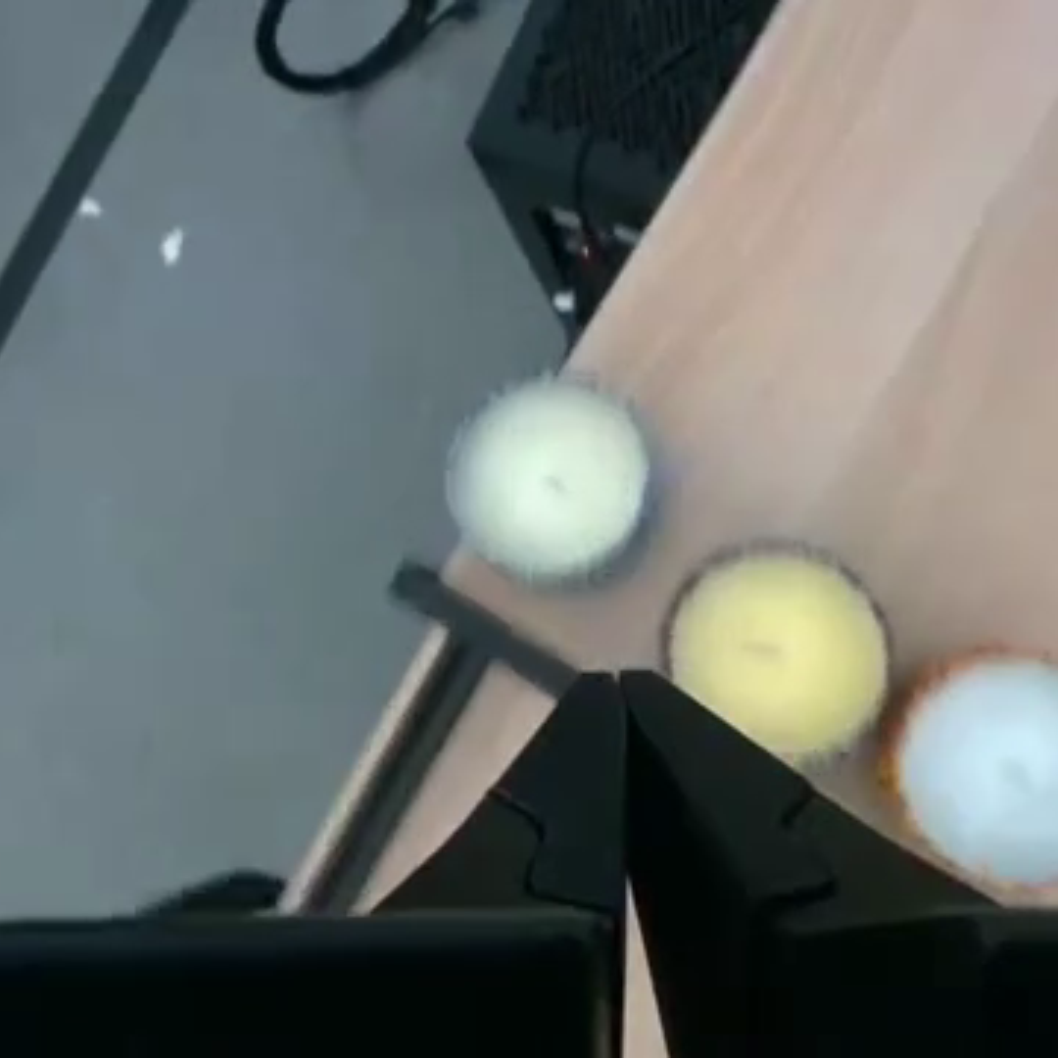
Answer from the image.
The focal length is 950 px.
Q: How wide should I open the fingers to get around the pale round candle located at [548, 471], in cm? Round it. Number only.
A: 6
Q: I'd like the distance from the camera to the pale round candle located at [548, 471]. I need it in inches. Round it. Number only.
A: 10
